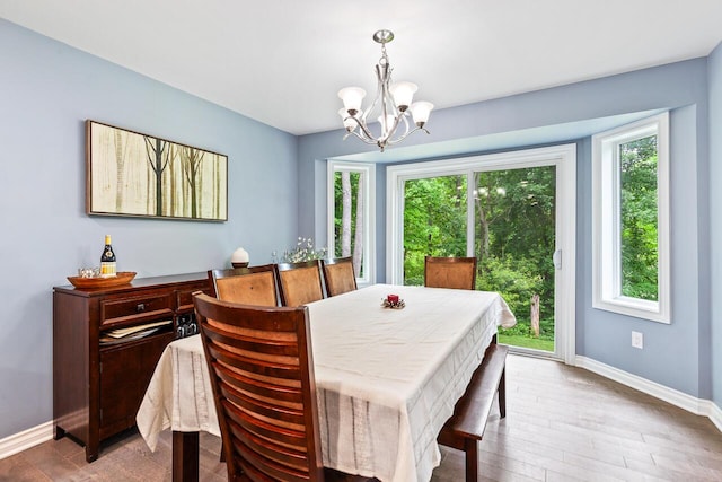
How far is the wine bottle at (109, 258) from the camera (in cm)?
218.7
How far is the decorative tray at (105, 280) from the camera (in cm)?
203.7
